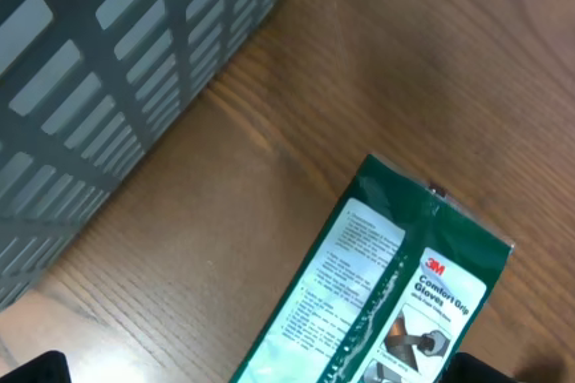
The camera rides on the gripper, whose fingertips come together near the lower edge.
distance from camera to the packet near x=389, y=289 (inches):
12.9
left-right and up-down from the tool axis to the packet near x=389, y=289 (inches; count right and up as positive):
(4.1, -4.6)
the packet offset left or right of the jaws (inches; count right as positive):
4.1
